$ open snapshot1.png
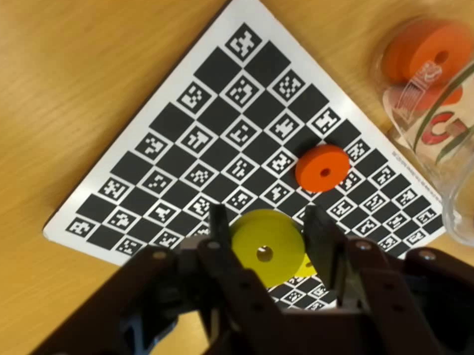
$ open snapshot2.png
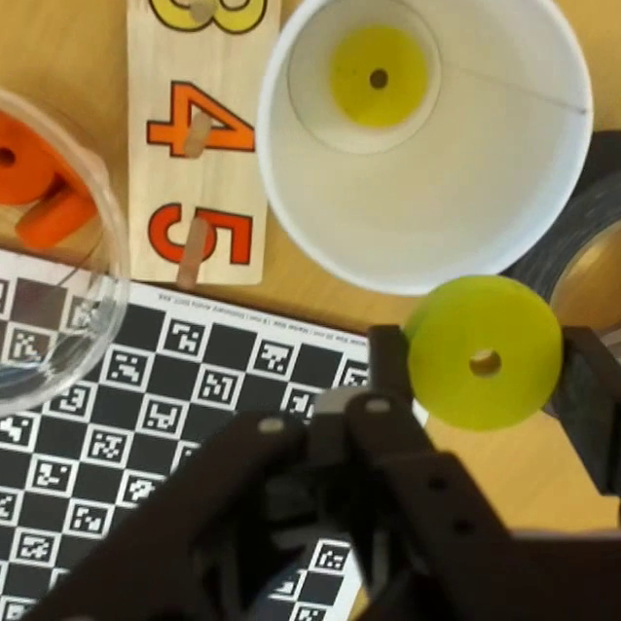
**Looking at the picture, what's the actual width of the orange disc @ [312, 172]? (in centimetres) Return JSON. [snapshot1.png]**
{"value_cm": 3.7}

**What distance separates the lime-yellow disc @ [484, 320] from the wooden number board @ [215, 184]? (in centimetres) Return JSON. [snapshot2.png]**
{"value_cm": 14.9}

